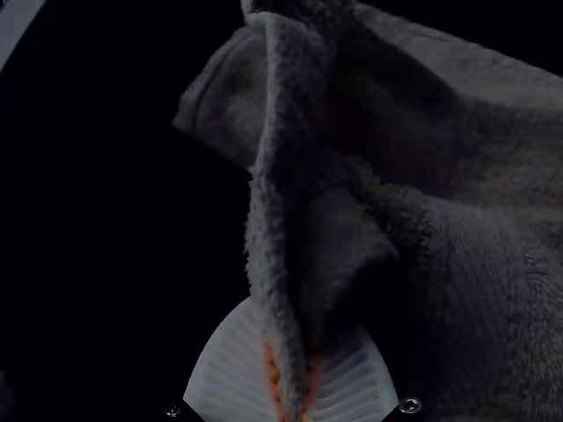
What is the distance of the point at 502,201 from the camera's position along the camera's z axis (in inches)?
7.15

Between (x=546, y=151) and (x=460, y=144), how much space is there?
41 millimetres

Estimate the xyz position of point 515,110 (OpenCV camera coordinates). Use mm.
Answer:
(102, -50, 190)

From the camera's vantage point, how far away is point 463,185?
193mm

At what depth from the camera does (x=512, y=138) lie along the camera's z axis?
187mm

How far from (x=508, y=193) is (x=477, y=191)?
14 mm

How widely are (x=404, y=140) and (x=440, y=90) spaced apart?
0.104 ft

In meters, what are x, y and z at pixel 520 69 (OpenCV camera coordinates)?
(0.111, -0.073, 0.195)

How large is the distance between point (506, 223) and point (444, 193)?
0.031m

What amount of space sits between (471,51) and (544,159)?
0.069 metres

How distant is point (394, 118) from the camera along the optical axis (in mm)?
212

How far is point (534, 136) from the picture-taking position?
0.597 feet

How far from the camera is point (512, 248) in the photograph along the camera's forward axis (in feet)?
0.549

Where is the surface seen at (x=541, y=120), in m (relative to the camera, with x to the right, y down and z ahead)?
(0.112, -0.045, 0.183)

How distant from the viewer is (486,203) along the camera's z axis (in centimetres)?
18.5

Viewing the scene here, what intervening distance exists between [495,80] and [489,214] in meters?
0.069

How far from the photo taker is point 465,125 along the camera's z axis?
0.656 feet

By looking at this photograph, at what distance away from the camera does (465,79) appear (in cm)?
20.7
